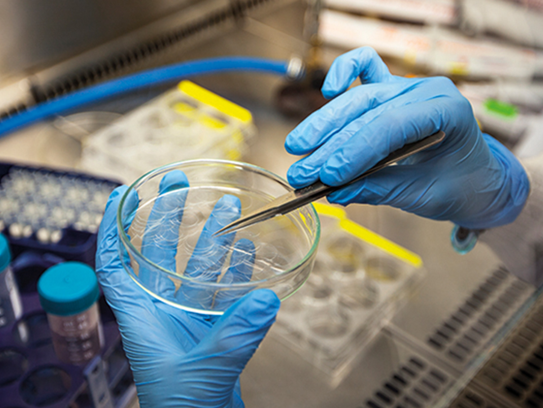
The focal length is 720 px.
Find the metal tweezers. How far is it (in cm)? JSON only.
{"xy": [324, 189], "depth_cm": 34.7}
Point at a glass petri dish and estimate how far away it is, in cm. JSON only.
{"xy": [192, 246], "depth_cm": 37.3}
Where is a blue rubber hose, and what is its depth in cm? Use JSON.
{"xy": [102, 94], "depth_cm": 61.3}
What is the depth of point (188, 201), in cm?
38.5
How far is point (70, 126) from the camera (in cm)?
62.5
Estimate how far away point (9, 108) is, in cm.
61.6
